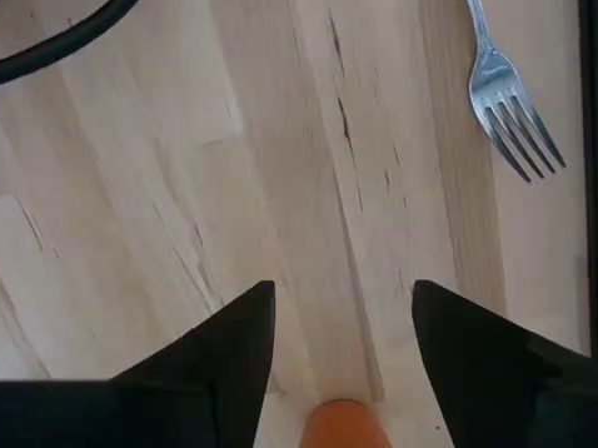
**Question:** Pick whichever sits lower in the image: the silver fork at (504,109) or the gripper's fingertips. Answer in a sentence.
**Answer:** In the image, the gripper's fingertips appear lower than the silver fork at (504,109).

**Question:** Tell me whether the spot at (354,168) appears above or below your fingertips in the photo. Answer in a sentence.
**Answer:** The spot at (354,168) appears above the fingertips in the photo.

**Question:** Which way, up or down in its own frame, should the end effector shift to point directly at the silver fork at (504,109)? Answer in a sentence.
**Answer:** Go up.

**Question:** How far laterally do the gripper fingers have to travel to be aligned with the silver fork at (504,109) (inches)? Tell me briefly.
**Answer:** Just about 3.8 inches right.

